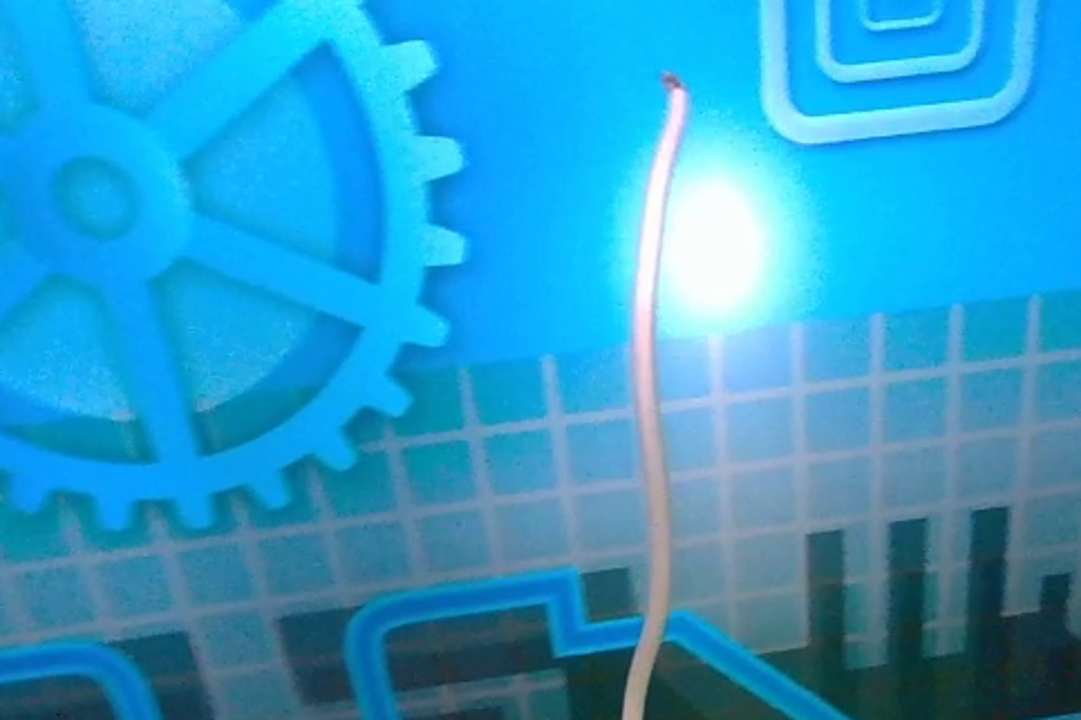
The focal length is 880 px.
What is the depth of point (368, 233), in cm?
36.1
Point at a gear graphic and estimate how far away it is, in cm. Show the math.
Location: (108, 213)
Endpoints: (7, 233), (455, 233)
Span in pixels = 455 - 7 = 448 px
Actual span ≈ 17.7 cm
Depth = focal length · actual span / span in pixels = 880 · 17.7 / 448 = 34.8 cm
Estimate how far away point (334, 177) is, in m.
0.352
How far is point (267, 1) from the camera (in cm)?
32.6
